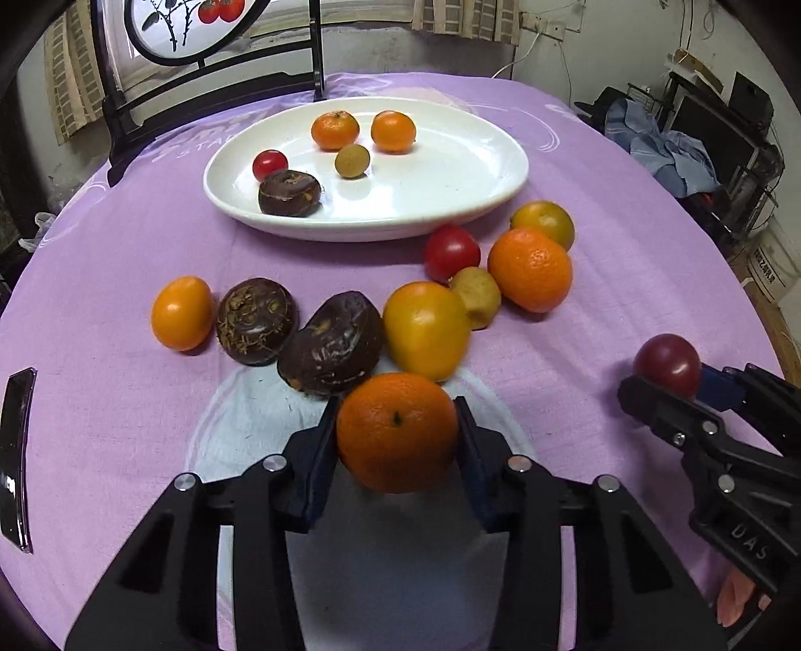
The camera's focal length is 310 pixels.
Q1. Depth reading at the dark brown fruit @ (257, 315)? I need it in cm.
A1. 12.9 centimeters

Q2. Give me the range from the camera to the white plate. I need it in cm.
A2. 22.9 centimeters

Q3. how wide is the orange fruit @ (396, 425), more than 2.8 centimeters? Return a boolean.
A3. true

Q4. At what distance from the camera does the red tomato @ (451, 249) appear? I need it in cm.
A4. 14.9 centimeters

